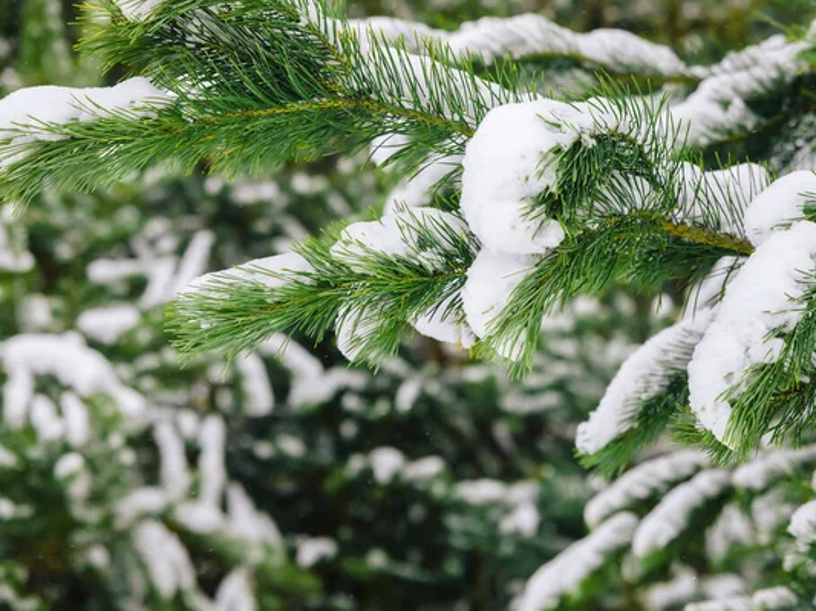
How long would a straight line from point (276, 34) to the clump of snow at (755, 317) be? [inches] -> It comes to 18.0 inches.
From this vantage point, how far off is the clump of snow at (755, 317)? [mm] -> I'd say 785 millimeters.
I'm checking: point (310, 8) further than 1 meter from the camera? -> no
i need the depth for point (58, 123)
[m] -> That's 0.808 meters.
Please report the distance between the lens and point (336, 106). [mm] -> It's 851 millimeters away.
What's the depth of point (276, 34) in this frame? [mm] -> It's about 830 millimeters away.
